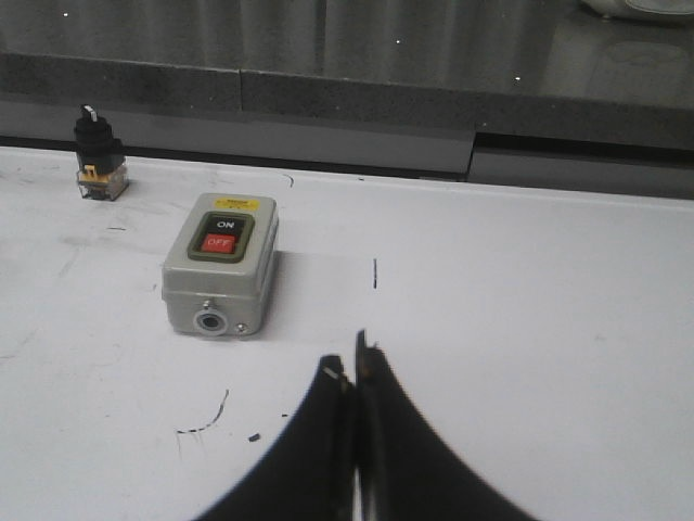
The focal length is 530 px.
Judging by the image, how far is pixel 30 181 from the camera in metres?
0.480

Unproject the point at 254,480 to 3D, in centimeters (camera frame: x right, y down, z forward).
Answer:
(-1.1, 2.9, 6.8)

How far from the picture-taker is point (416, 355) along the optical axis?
1.099 feet

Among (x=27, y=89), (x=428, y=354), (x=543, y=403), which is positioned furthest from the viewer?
(x=27, y=89)

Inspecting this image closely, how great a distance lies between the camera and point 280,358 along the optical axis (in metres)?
0.324

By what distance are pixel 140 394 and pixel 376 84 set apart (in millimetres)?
323

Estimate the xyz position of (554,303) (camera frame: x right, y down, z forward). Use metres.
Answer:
(0.152, 0.040, 0.387)

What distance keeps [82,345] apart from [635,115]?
1.567 feet

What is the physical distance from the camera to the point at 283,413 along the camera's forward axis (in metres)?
0.292

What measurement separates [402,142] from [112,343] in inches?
12.79

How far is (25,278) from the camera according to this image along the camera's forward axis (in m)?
0.370

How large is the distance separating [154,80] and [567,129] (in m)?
0.377

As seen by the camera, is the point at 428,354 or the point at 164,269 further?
the point at 428,354

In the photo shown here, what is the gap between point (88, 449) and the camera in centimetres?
26.5

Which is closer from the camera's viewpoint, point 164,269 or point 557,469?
point 557,469

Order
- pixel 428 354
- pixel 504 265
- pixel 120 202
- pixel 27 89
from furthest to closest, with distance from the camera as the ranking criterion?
pixel 27 89 → pixel 120 202 → pixel 504 265 → pixel 428 354

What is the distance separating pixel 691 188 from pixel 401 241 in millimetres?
318

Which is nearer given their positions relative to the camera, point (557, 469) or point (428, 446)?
point (428, 446)

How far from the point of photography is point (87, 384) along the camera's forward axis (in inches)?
11.72

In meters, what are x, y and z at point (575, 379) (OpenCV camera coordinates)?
(0.140, 0.079, 0.326)

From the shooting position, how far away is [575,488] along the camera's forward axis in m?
0.266

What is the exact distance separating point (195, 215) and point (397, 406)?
294mm

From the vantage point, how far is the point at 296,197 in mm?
492
